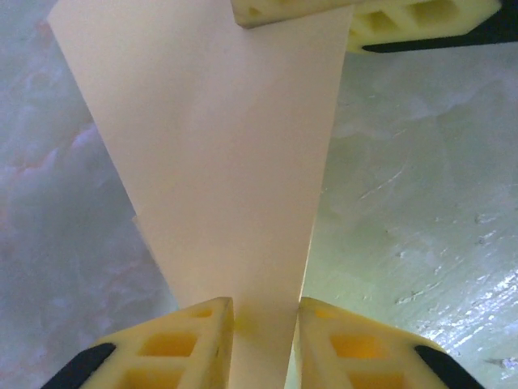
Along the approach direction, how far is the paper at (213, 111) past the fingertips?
Estimated 5.3 cm.
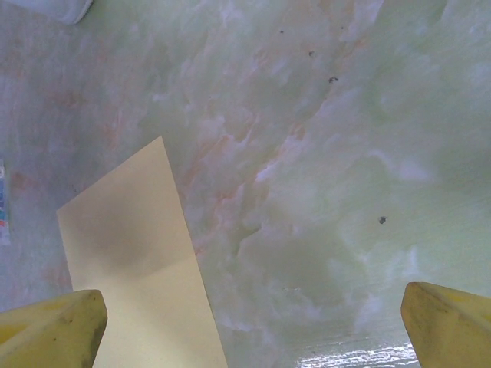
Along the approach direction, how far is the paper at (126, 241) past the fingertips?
Estimated 14.2 cm.
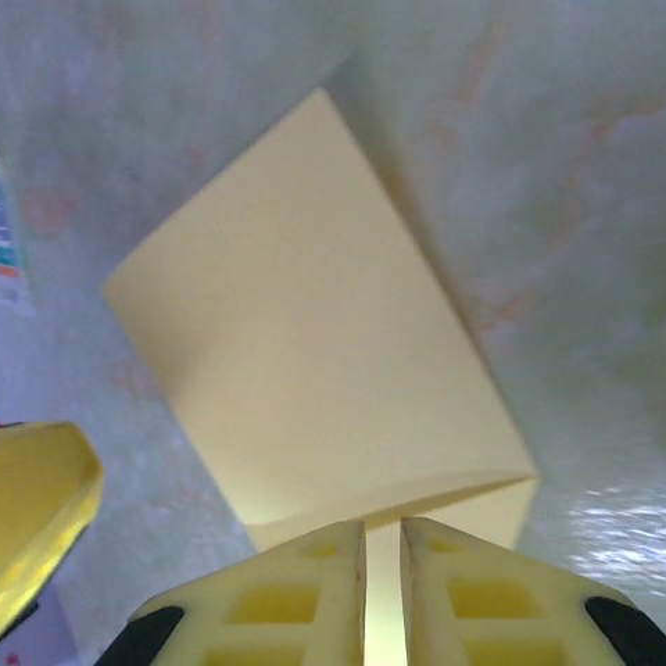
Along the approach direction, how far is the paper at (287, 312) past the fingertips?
Estimated 7.1 cm.
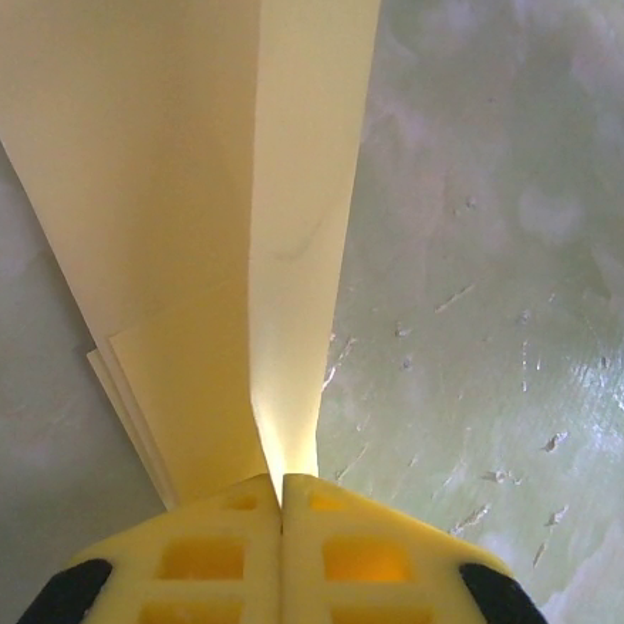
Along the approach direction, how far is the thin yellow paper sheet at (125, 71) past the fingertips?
Estimated 3.0 cm.
